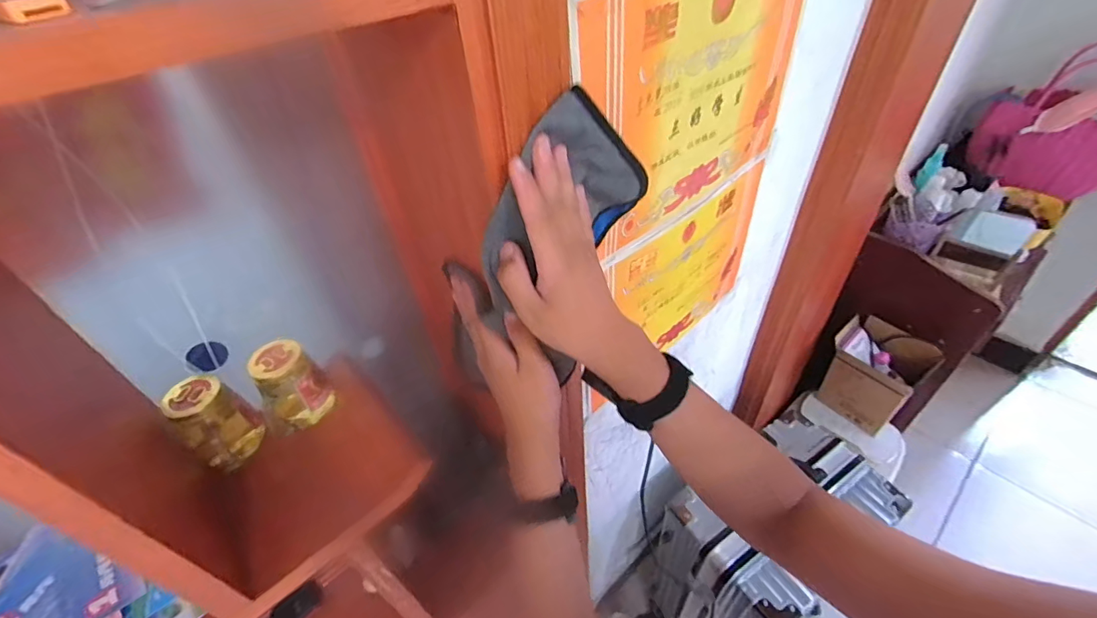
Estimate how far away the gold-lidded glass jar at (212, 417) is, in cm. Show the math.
Edges: (172, 386), (251, 456)
Physical size ≈ 10.1 cm
Size in the image = √((251 − 172)² + (456 − 386)²) = 106 px
Focal length ≈ 470 px
Depth = focal length × physical size ÷ size in the image = 470 × 10.1 ÷ 106 = 44.8 cm
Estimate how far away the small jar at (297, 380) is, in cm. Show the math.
Edges: (274, 340), (311, 426)
Physical size ≈ 9.6 cm
Size in the image = √((311 − 274)² + (426 − 340)²) = 94 px
Depth = focal length × physical size ÷ size in the image = 470 × 9.6 ÷ 94 = 48.0 cm
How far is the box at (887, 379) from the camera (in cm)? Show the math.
Edges: (902, 330), (842, 416)
Physical size ≈ 28.2 cm
Size in the image = √((902 − 842)² + (416 − 330)²) = 105 px
Depth = focal length × physical size ÷ size in the image = 470 × 28.2 ÷ 105 = 126.2 cm
